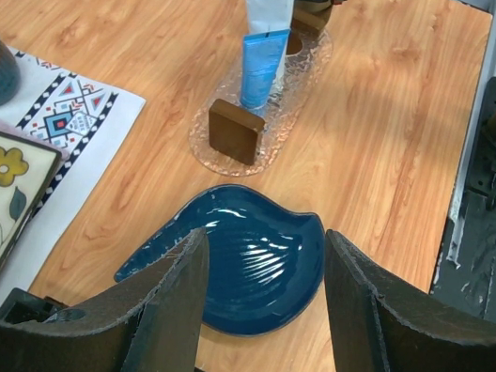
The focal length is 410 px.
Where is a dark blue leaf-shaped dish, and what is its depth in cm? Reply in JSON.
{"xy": [266, 239], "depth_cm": 43.5}
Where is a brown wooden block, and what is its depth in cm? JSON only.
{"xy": [236, 125], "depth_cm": 43.1}
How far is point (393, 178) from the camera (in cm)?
51.3
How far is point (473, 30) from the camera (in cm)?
64.4
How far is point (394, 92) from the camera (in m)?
0.572
